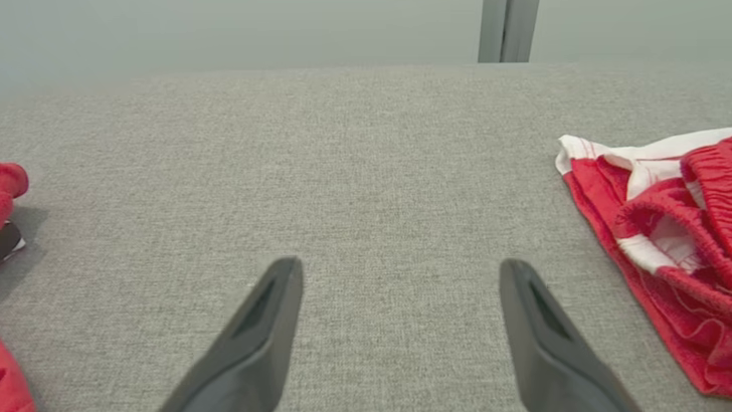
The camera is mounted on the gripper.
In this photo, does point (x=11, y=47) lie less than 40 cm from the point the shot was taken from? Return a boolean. false
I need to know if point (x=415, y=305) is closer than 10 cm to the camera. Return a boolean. false
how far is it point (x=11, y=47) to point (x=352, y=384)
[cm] 73.9 cm
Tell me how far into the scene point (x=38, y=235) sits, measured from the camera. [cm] 24.1 cm
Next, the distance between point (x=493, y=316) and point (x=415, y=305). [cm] 3.1 cm
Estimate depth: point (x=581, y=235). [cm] 22.0 cm
